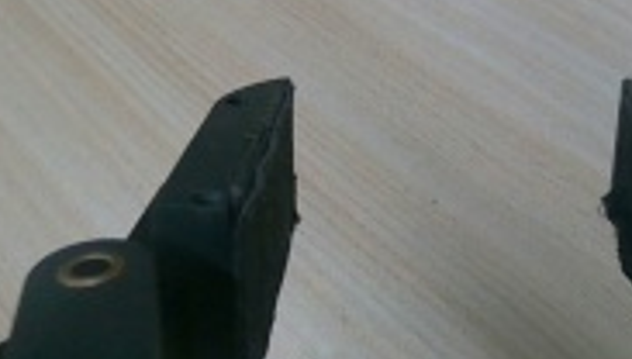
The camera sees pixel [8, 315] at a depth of 192mm.
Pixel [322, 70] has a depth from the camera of 185mm.
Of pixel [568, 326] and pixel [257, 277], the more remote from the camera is pixel [568, 326].
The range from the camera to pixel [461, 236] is 159mm.
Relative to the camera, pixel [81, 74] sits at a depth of 211mm.
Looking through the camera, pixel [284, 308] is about 168mm away.
